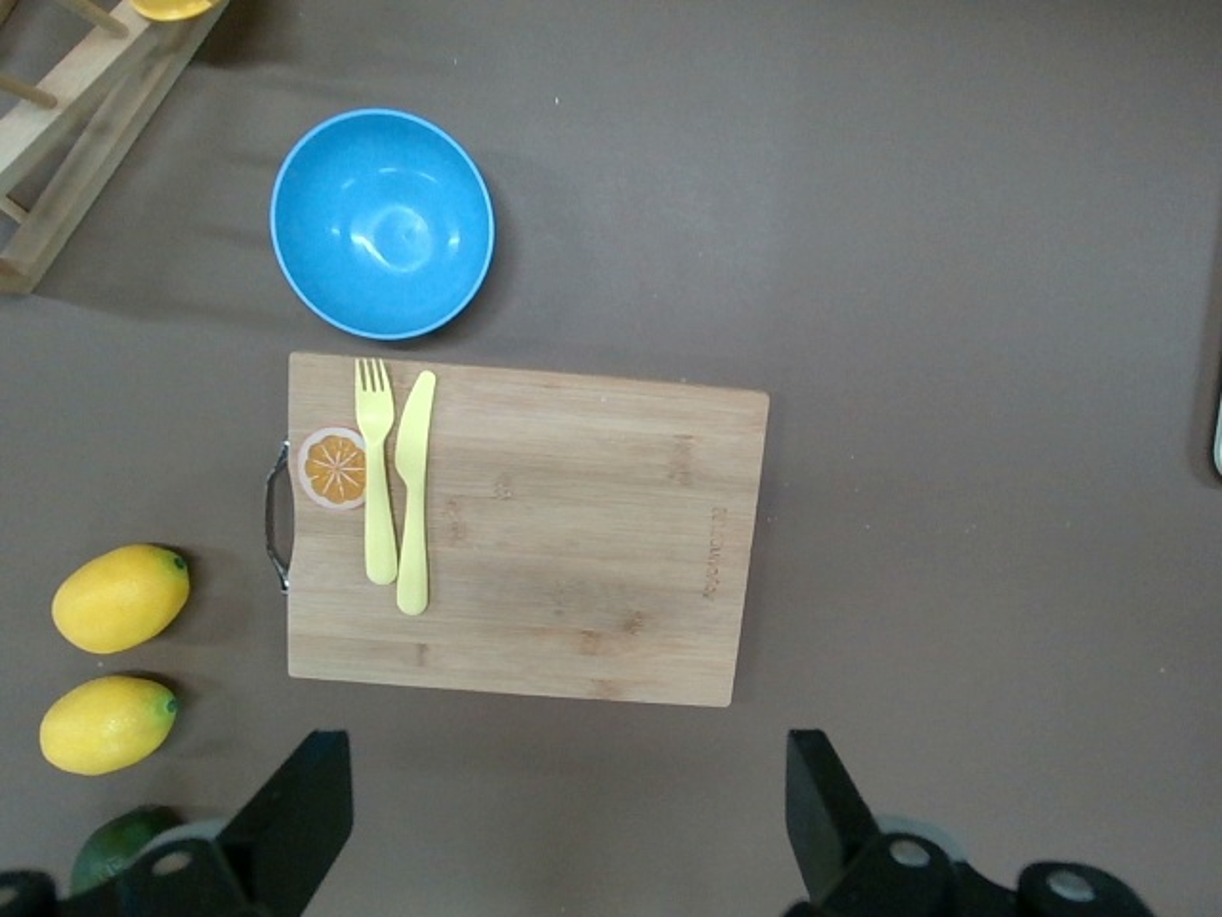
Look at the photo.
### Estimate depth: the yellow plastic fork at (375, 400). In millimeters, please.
497 mm.

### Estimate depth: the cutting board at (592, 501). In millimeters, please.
520 mm.

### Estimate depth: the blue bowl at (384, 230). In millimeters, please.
482 mm.

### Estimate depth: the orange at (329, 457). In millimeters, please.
505 mm.

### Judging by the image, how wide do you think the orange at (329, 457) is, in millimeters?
46 mm wide.

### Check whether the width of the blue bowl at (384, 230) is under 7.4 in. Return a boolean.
True

